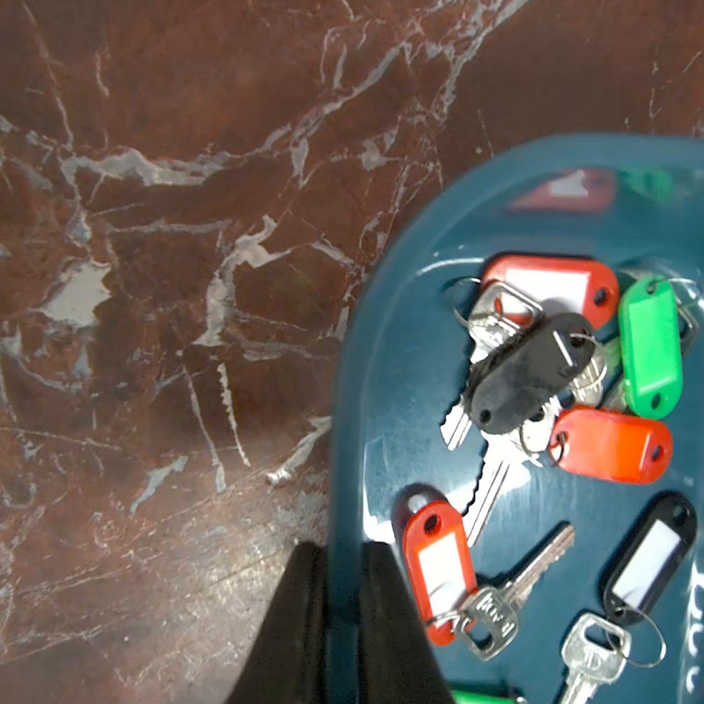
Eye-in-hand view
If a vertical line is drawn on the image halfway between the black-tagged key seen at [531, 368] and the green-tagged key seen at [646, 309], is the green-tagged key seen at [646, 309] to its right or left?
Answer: right
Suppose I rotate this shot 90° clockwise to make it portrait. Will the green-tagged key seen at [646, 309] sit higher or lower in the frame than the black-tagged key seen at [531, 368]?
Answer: lower
